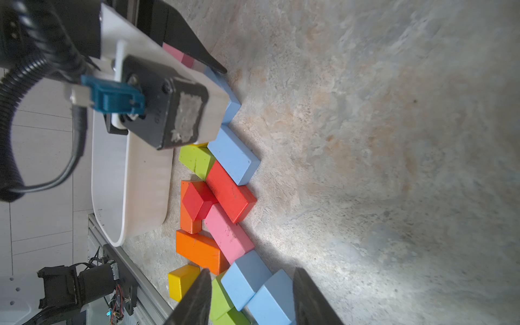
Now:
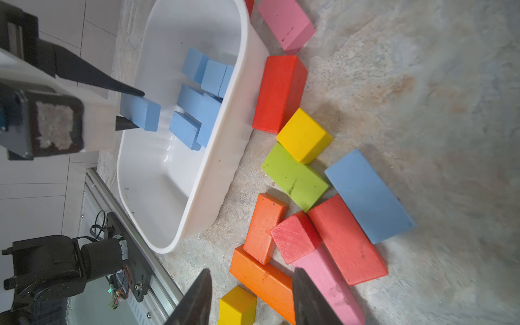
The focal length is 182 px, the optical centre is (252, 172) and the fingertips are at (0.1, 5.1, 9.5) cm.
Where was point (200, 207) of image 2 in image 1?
[138, 200]
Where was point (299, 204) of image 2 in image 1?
[200, 177]
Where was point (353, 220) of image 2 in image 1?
[225, 173]
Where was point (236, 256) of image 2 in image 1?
[177, 236]
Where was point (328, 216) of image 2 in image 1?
[214, 178]
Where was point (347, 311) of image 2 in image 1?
[235, 244]
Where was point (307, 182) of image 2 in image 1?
[201, 158]
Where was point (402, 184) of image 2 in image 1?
[251, 139]
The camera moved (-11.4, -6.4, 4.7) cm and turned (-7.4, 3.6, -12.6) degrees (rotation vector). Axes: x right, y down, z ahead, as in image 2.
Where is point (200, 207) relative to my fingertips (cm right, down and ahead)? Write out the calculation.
In image 1: (138, 200)
Lens distortion: small
Without the rotation = (138, 200) rotated by (7.4, -3.6, 12.6) degrees = (121, 149)
Shift in x = 121 - 200 = -79 px
Pixels from centre = 121 - 252 = -131 px
Depth = (focal length * move right - pixels from centre * move ahead) / shift = (182 * (-11.4) - (-131) * 4.7) / (-79) = (-2074.8 - (-615.7)) / (-79) = -1459.1 / (-79) = 18.5 cm
Right of the camera: about -5.3 cm
Down from the camera: about 3.3 cm
From the fingertips = (right, down, depth) - fingertips = (-5.3, 3.3, 18.5) - (0.1, 5.1, 9.5) = (-5.4, -1.8, 9.0) cm
Is that point where the fingertips would close? no
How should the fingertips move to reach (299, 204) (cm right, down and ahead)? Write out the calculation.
In image 1: (200, 177)
Lens distortion: small
Without the rotation = (200, 177) rotated by (7.4, -3.6, 12.6) degrees = (190, 140)
Shift in x = 190 - 299 = -109 px
Pixels from centre = 190 - 252 = -62 px
Depth = (focal length * move right - pixels from centre * move ahead) / shift = (182 * (-11.4) - (-62) * 4.7) / (-109) = (-2074.8 - (-291.4)) / (-109) = -1783.4 / (-109) = 16.4 cm
Right of the camera: about 4.2 cm
Down from the camera: about 2.7 cm
From the fingertips = (right, down, depth) - fingertips = (4.2, 2.7, 16.4) - (0.1, 5.1, 9.5) = (4.1, -2.4, 6.9) cm
Is that point where the fingertips would close? no
